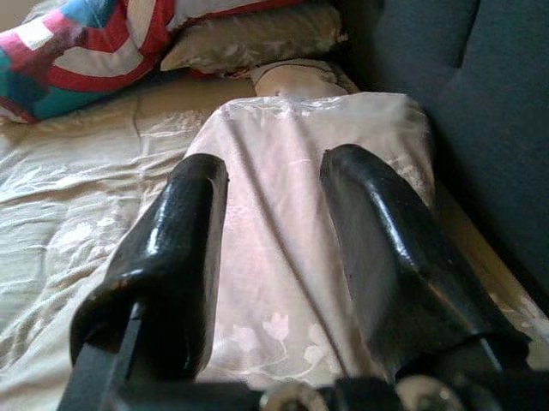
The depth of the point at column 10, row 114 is 80 centimetres.
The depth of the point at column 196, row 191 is 7 centimetres.
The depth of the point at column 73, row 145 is 76 centimetres.
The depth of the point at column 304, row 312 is 28 centimetres.
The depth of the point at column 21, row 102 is 78 centimetres.
